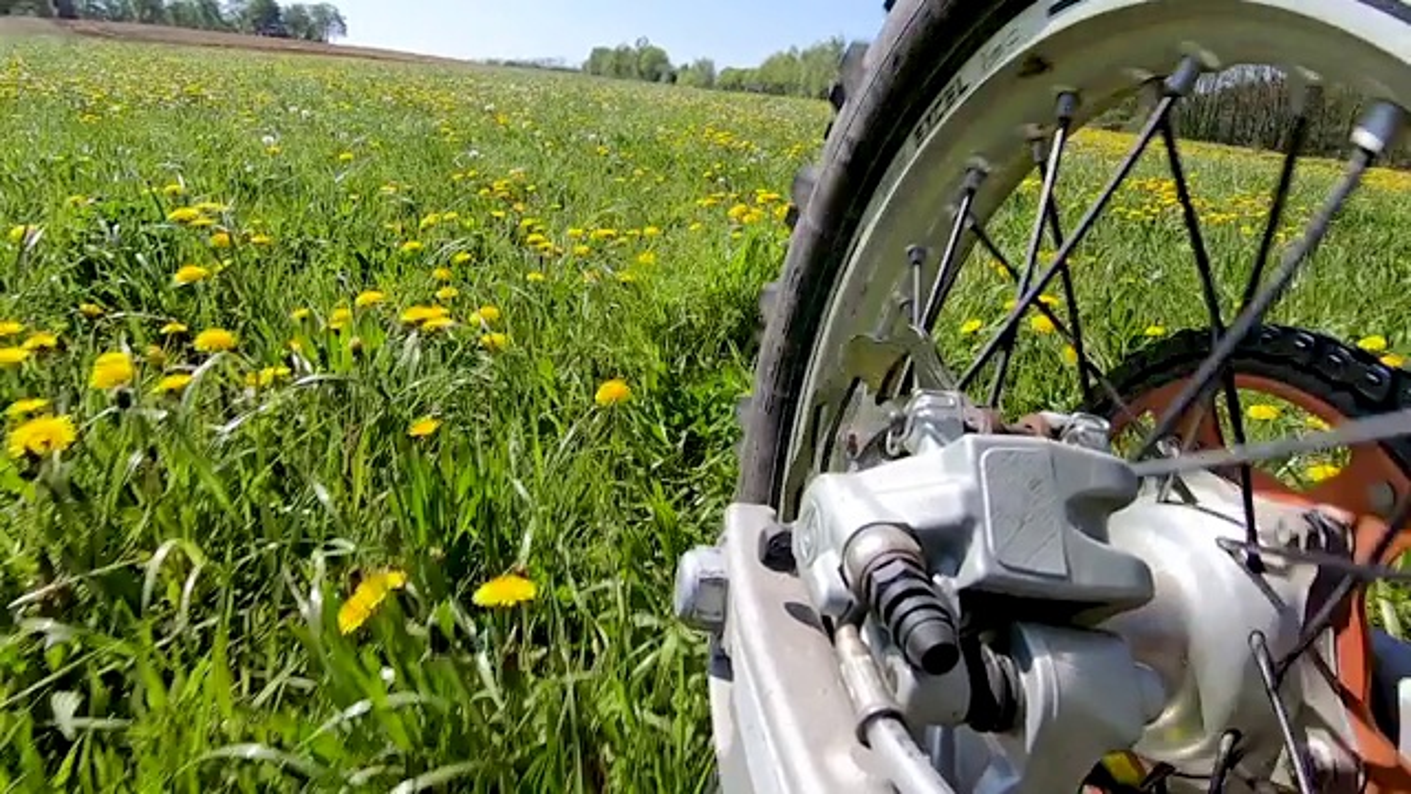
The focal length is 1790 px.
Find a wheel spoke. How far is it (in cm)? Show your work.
Position in the image: (1215, 314)
Endpoints: (1167, 120), (1255, 565)
Apparent span = √((1255 - 1167)² + (565 - 120)²) = 454 px
Physical span ≈ 17.0 cm
Depth = focal length · physical span / apparent span = 1790 · 17.0 / 454 = 67.0 cm
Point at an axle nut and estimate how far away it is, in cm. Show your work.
Position in the image: (702, 589)
Endpoints: (702, 548), (704, 629)
Apparent span = √((704 - 702)² + (629 - 548)²) = 81 px
Physical span ≈ 3.0 cm
Depth = focal length · physical span / apparent span = 1790 · 3.0 / 81 = 66.3 cm
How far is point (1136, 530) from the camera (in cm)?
64.9
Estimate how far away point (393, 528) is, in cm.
94.1
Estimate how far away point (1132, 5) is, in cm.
63.5
